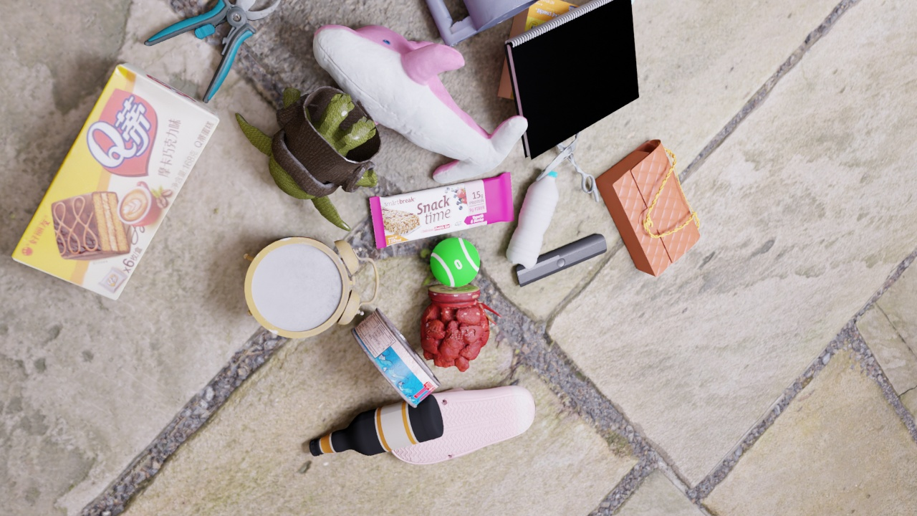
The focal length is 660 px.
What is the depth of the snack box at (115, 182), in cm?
70.1
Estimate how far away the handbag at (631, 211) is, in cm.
96.4
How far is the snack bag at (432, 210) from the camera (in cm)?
86.8
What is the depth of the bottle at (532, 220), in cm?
90.3
